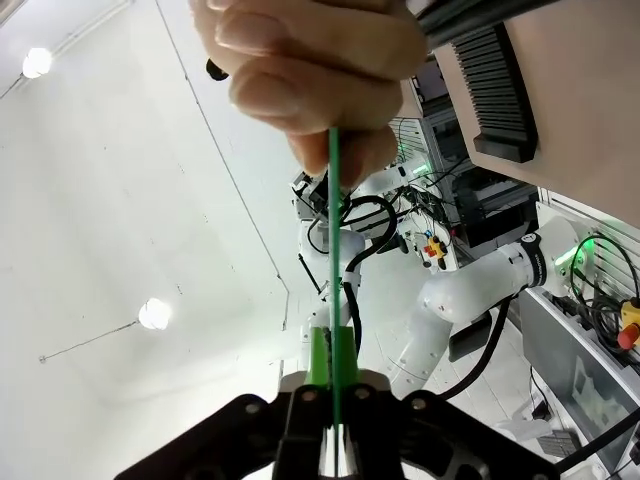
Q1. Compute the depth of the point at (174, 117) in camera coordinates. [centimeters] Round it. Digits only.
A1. 436

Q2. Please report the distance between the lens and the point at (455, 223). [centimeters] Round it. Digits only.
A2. 185

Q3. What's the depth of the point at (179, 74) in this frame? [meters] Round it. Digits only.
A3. 4.15

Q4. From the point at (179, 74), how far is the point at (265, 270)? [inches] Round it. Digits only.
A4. 122

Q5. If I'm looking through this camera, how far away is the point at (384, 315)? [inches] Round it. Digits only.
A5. 163

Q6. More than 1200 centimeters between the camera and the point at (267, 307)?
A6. Nope

